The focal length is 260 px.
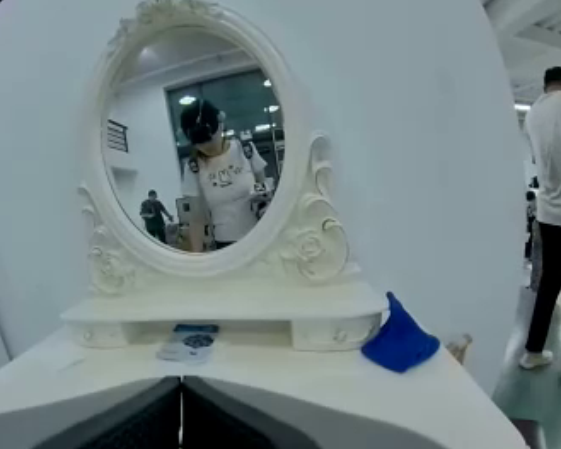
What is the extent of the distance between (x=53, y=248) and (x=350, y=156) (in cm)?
86.1

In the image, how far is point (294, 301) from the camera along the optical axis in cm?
53.5

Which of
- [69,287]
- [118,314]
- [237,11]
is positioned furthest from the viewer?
[69,287]

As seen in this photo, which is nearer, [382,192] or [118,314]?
[118,314]

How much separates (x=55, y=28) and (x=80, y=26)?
0.118 metres

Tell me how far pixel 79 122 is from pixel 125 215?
0.302 m

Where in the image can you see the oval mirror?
(202, 156)

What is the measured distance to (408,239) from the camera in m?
0.624

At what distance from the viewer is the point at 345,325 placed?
0.487 metres

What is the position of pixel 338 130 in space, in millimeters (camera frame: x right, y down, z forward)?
(132, -201, 582)

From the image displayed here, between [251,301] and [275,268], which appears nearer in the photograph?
[251,301]

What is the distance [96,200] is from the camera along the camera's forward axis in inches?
21.15

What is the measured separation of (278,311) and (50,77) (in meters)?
0.913

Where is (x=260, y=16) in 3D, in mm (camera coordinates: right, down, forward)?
(-10, -489, 544)

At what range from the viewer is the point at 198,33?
537mm

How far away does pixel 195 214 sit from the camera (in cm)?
59.5

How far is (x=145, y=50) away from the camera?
0.529 metres

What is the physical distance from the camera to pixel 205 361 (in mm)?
464
